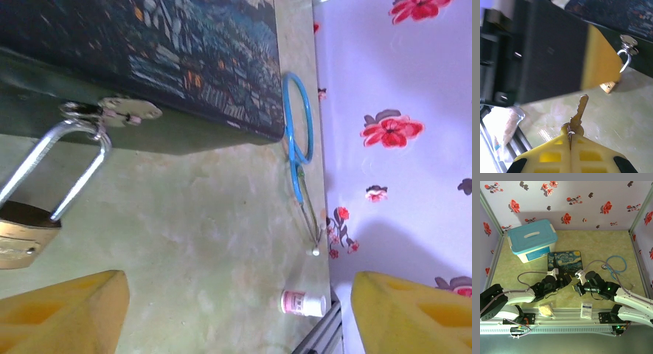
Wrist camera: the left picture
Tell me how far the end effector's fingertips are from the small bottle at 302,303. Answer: Approximately 11.9 in
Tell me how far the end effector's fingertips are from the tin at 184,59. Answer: Approximately 3.1 in
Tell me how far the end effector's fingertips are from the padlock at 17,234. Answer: Approximately 3.5 in
